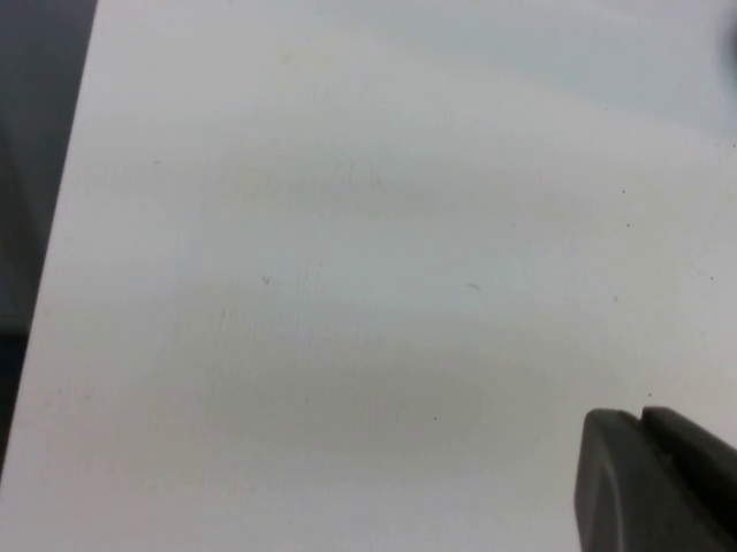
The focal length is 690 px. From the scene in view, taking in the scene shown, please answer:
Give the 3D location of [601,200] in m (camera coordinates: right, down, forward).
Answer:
(0.110, -0.040, 0.324)

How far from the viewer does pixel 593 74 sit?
373mm

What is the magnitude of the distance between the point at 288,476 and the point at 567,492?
0.097 meters

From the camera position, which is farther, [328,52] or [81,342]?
[328,52]

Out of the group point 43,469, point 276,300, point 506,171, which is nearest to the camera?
point 43,469

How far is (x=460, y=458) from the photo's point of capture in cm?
24.2

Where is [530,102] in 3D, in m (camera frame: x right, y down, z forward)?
(0.083, -0.092, 0.352)

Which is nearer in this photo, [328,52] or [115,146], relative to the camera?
[115,146]

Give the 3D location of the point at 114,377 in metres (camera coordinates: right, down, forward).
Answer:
(-0.083, 0.031, 0.233)

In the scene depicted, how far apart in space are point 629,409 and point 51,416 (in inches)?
8.04

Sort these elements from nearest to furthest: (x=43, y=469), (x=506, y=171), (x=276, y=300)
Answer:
(x=43, y=469), (x=276, y=300), (x=506, y=171)

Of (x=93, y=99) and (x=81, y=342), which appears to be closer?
(x=81, y=342)

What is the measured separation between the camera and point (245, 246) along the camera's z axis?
0.897 feet

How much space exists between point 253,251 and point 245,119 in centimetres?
7.2

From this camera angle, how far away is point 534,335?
0.906 ft

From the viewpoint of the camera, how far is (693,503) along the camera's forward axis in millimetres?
82

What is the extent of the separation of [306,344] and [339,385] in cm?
2.0

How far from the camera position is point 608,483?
3.67 inches

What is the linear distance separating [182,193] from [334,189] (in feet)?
0.206

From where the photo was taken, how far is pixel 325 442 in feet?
0.772

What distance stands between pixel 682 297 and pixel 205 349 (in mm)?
201

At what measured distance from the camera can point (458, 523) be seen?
22.9 centimetres

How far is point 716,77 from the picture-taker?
393mm
